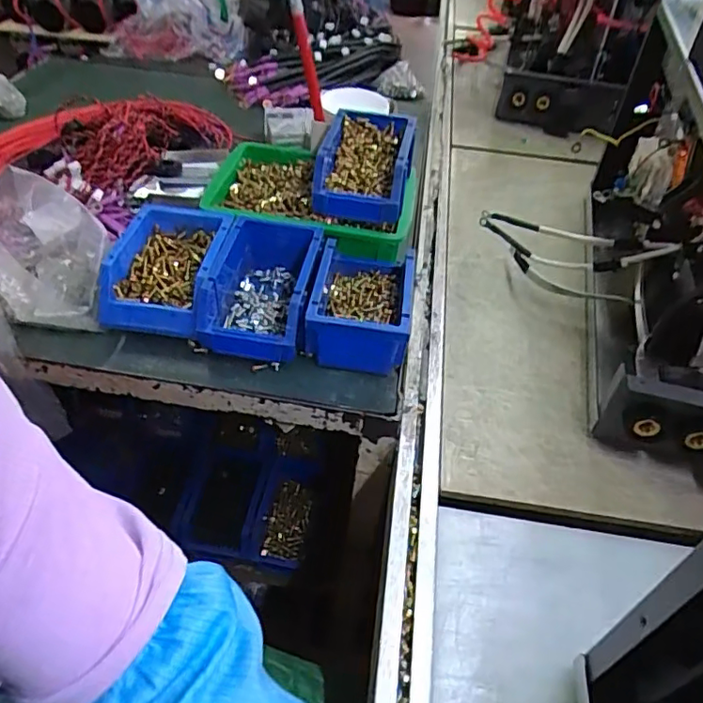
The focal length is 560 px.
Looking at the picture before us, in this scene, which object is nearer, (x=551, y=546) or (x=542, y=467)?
(x=551, y=546)

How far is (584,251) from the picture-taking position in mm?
706

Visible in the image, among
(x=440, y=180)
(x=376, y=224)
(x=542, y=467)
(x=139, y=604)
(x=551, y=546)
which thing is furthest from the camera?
(x=440, y=180)

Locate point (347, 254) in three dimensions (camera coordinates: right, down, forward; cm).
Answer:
(-0.5, -11.5, 66.6)

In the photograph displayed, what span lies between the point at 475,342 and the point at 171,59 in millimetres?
895

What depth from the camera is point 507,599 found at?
0.46 metres

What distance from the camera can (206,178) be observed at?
2.402 feet

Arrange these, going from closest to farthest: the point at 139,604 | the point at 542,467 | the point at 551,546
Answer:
the point at 139,604
the point at 551,546
the point at 542,467

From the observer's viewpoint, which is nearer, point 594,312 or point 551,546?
point 551,546

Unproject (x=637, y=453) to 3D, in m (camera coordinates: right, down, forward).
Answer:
(0.283, 0.101, 0.556)

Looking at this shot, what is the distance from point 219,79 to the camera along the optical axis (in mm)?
1056

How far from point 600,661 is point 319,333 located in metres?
0.35

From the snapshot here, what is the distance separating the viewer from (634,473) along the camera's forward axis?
0.55 meters

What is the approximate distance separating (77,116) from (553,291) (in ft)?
2.30

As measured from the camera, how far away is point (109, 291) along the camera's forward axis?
56.6 cm

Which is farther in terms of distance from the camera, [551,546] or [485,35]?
[485,35]

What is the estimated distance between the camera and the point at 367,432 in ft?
1.85

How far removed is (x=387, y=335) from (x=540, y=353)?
229 mm

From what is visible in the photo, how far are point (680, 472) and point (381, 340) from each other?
31.6 centimetres

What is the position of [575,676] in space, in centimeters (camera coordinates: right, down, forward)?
(16.5, 23.9, 41.4)

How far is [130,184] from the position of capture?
709 millimetres

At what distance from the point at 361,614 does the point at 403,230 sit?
568mm

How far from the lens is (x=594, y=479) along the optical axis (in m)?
0.54
